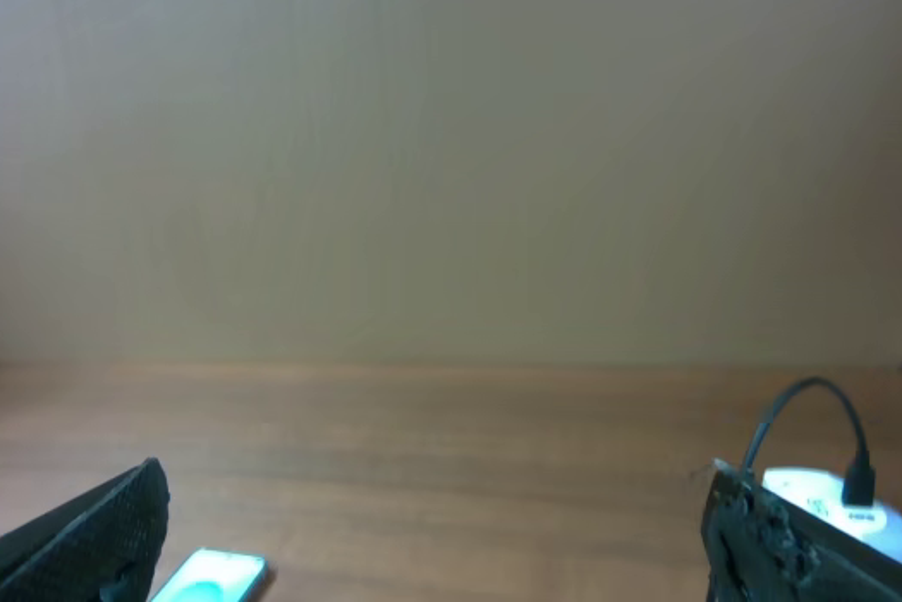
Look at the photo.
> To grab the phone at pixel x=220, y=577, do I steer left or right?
left
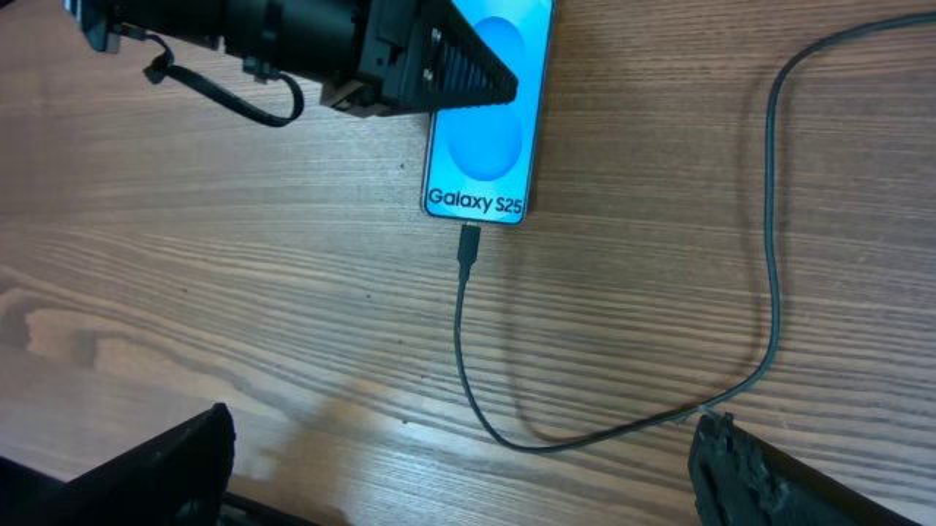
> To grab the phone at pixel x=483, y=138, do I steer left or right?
right
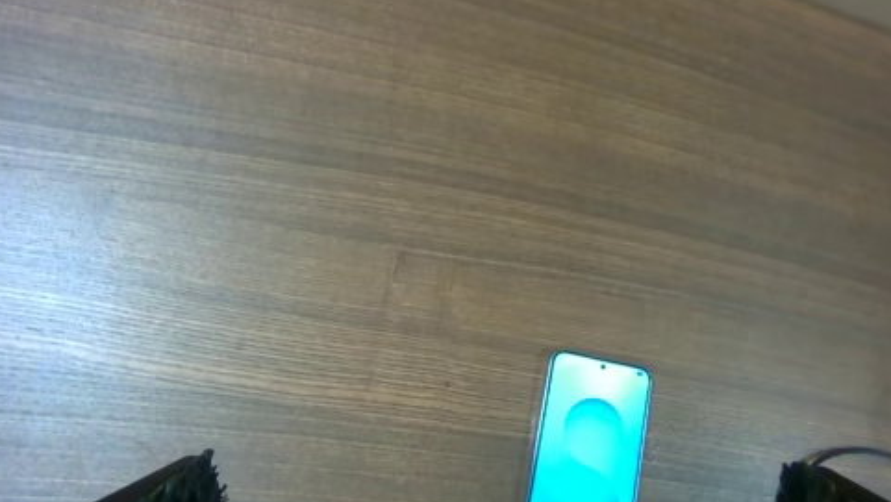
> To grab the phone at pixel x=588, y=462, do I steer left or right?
right
